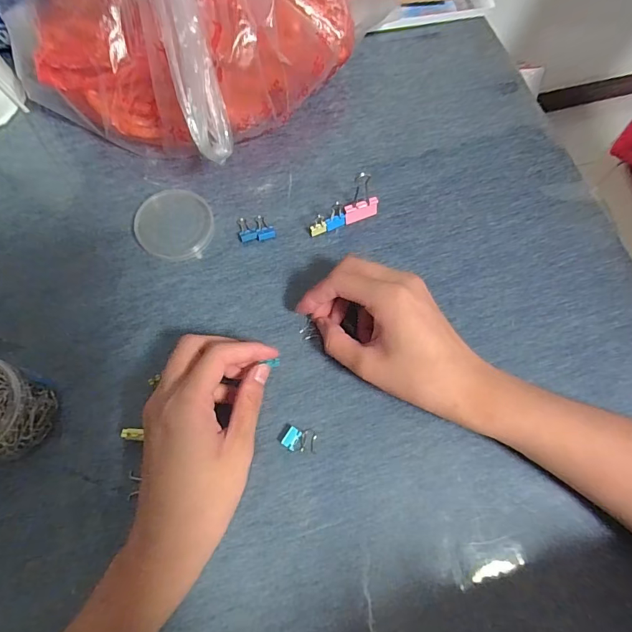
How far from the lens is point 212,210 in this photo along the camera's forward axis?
374 mm

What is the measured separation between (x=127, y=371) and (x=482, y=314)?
0.30 m

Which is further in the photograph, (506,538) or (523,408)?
(506,538)

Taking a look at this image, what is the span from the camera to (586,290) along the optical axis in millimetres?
366

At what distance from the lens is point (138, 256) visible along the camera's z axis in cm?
35.7

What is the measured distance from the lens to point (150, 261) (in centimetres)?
35.6

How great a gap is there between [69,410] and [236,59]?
0.30m

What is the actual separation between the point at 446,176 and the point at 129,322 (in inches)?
12.98

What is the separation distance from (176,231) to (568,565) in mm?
412

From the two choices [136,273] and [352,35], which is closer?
[136,273]

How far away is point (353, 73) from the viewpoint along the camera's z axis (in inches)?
17.68

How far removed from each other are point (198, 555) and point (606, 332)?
0.37 m

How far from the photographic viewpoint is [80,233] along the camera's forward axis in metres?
0.37

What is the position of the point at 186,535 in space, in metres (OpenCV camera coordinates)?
(-0.078, 0.133, 0.244)

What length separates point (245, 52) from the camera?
30.9 cm

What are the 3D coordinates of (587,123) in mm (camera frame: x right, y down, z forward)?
(959, -679, 1413)

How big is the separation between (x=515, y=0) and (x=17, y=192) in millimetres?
1381

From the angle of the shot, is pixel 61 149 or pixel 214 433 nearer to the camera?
pixel 214 433

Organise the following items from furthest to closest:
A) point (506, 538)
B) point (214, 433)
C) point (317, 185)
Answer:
point (317, 185), point (506, 538), point (214, 433)

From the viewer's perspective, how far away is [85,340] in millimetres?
331

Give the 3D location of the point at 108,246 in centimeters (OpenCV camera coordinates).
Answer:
(-18.6, -6.2, 36.2)

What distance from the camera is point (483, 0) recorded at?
0.49m

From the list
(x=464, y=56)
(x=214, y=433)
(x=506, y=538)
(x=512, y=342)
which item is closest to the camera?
(x=214, y=433)
